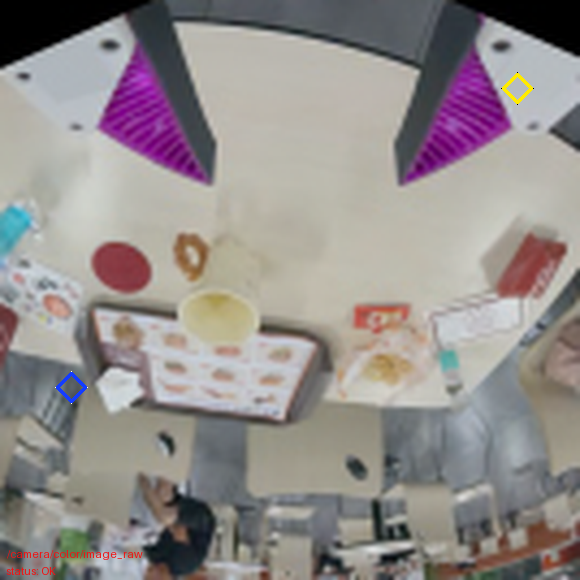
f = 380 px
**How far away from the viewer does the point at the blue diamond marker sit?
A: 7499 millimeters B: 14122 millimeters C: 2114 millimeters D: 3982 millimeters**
C

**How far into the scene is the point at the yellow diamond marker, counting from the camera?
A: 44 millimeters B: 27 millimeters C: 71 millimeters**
C

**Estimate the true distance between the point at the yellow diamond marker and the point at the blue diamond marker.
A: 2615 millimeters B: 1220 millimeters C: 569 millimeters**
A

